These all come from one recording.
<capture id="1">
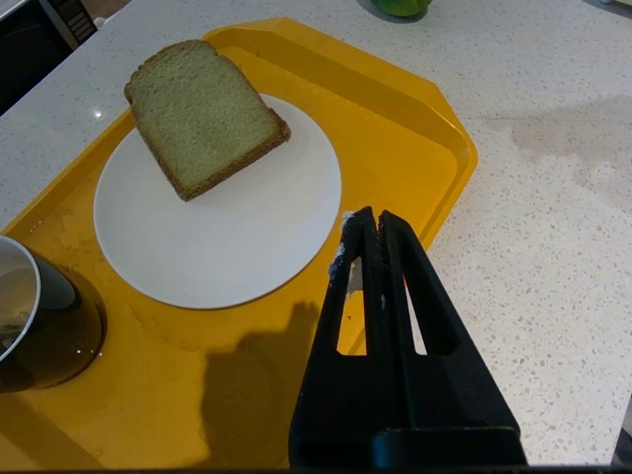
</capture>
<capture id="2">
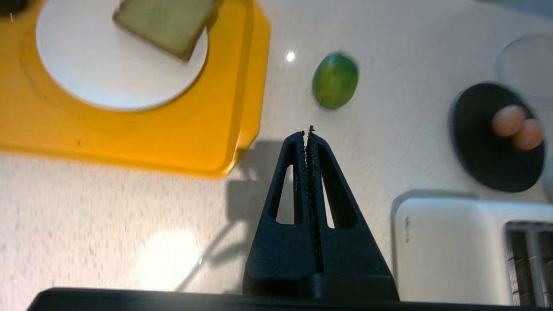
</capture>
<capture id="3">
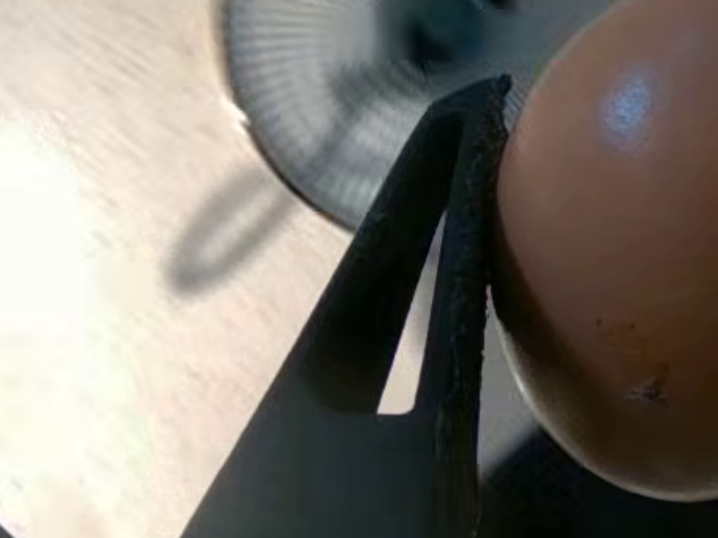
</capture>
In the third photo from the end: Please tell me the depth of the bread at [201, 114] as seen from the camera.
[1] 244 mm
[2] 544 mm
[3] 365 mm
3
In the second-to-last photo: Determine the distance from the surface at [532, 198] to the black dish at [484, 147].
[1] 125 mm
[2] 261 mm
1
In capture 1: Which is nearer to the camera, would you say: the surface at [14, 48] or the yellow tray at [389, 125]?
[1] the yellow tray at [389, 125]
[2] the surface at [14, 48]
1
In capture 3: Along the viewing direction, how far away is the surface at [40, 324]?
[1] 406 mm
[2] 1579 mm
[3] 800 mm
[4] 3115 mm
1
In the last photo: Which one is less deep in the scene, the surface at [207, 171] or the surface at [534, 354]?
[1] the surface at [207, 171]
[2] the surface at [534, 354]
2
